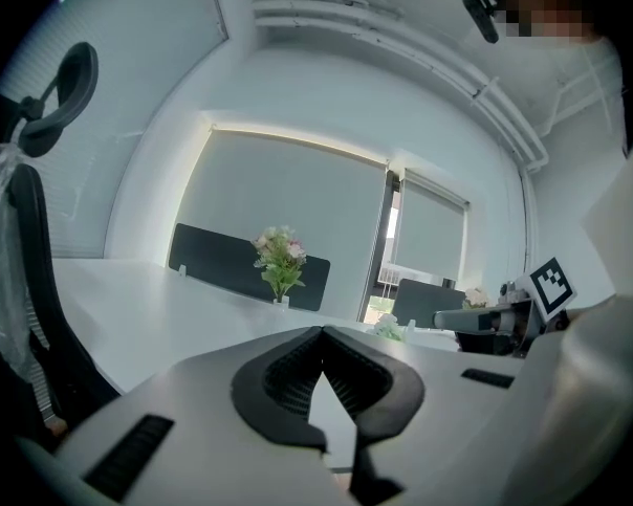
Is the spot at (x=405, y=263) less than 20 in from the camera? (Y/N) N.
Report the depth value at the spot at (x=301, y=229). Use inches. 33.6
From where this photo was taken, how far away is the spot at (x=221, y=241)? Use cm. 65.4
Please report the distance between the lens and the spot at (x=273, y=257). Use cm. 36.3
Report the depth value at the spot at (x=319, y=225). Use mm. 863
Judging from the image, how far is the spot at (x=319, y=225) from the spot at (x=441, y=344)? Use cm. 84.3
